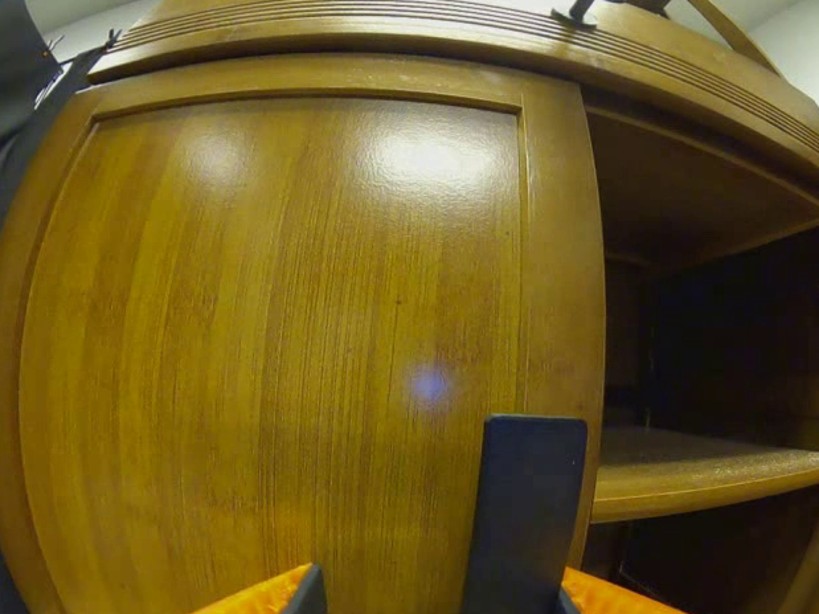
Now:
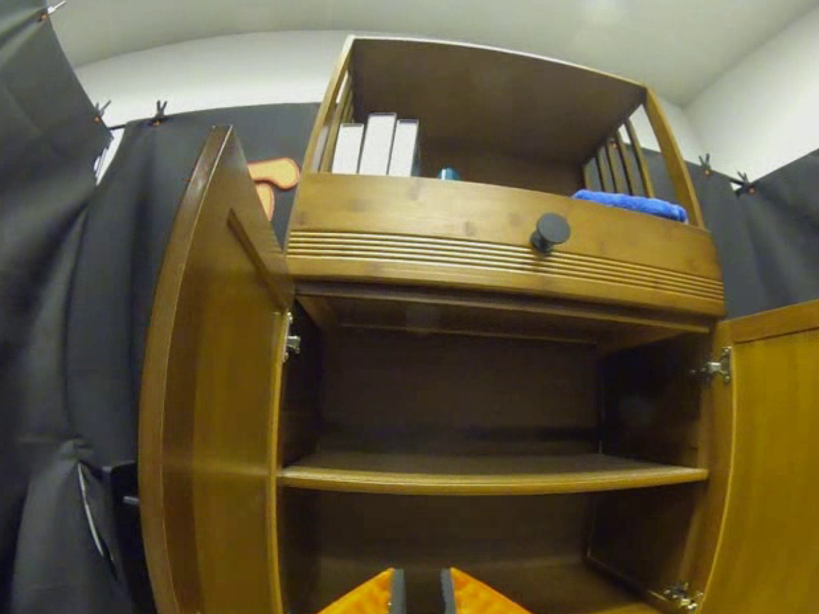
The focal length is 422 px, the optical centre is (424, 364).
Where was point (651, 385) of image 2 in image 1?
[734, 318]
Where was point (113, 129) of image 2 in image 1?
[62, 63]
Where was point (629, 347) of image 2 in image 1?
[700, 261]
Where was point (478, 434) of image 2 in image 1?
hidden
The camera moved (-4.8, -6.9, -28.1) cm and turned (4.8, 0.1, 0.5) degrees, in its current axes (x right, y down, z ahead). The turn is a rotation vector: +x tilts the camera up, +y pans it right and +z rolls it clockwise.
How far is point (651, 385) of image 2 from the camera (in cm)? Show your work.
In image 1: (734, 318)
Lens distortion: too large to triangulate
Depth ≈ 62.5 cm
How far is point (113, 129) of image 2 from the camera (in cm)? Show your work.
In image 1: (62, 63)
Lens distortion: too large to triangulate
Depth ≈ 85.5 cm
